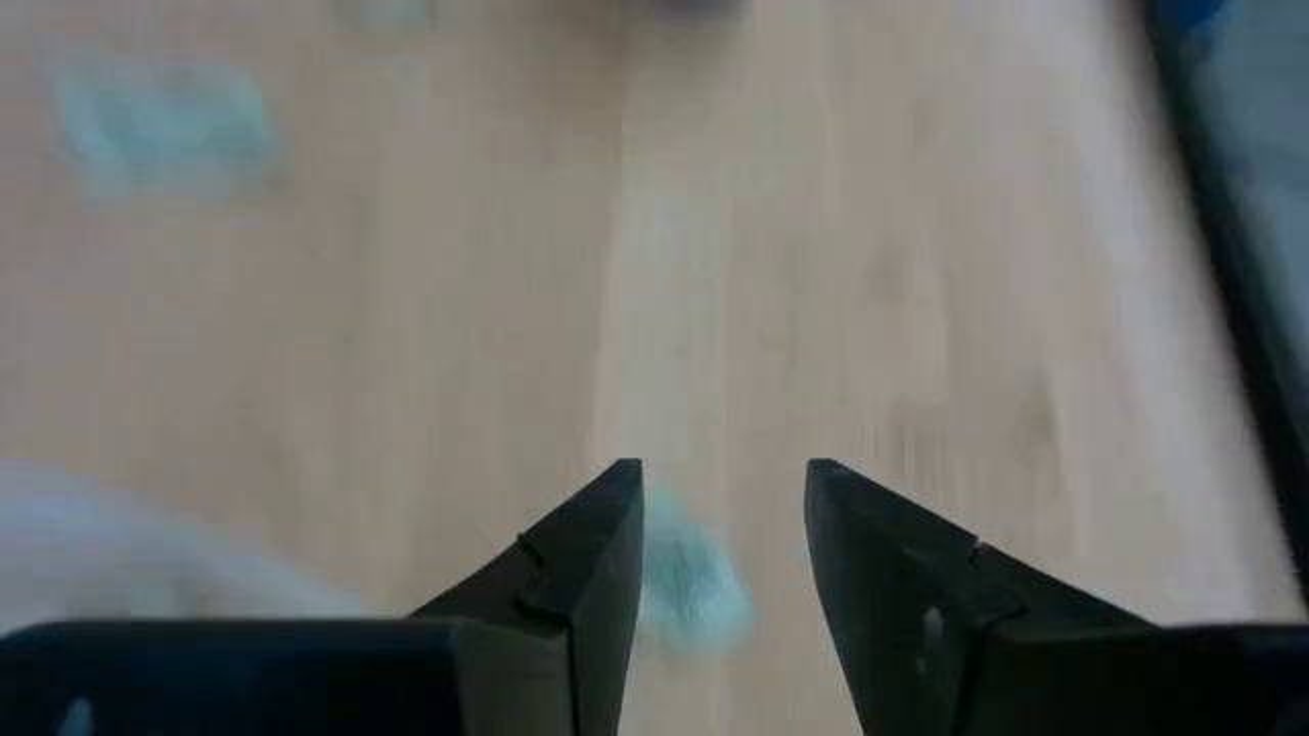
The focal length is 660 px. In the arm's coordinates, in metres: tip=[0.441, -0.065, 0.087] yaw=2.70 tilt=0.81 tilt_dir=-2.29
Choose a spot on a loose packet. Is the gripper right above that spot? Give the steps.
Loose packet: pixel (692, 585)
Where the gripper would land: (610, 559)
Error right in the picture ≈ 0.024 m
Error up in the picture ≈ -0.006 m
Picture right, in the arm's axes = (cos(yaw), sin(yaw)) = (cos(2.70), sin(2.70)) = (-0.904, 0.427)
Picture up, in the arm's axes = (-sin(yaw), cos(yaw)) = (-0.427, -0.904)
Move = error right × picture right + error up × picture up = 0.024 × (-0.904, 0.427) + (-0.006) × (-0.427, -0.904) = (-0.019, 0.016) m
Target = tip + move = (0.441, -0.065) + (-0.019, 0.016) = (0.422, -0.049) m
Length of the move = √((-0.019)² + 0.016²) = 0.025 m
Lined up (within 0.02 m)? 0.025 ≥ 0.02, so no
